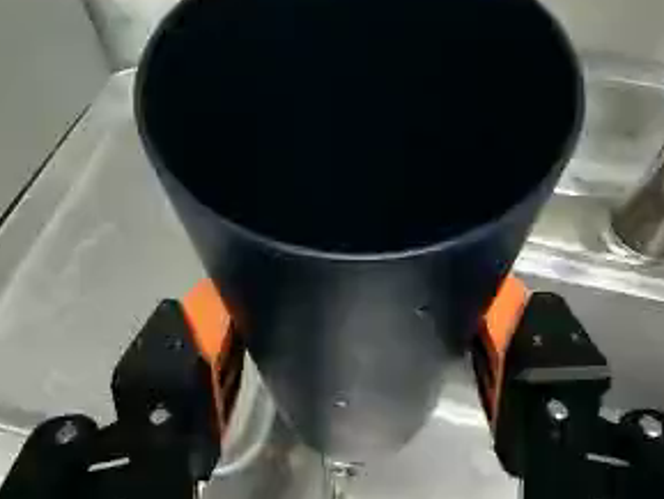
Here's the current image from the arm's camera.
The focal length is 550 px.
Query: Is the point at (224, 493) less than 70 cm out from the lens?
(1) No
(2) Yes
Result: 2
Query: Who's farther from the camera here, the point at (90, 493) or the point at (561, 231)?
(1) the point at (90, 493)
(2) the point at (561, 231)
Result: 2
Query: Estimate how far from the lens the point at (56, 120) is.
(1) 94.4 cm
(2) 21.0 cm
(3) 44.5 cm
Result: 3
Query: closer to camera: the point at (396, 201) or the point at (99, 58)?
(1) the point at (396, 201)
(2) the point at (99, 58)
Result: 1
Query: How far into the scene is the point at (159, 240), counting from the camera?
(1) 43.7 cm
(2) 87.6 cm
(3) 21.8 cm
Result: 1
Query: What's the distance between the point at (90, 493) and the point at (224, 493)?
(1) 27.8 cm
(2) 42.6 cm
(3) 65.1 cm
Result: 1
